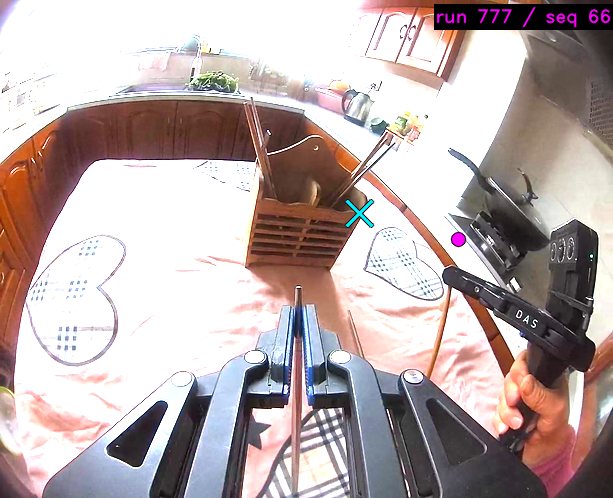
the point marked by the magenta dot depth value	52 centimeters.
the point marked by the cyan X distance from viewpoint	31 centimeters.
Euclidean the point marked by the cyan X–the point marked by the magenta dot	41 centimeters.
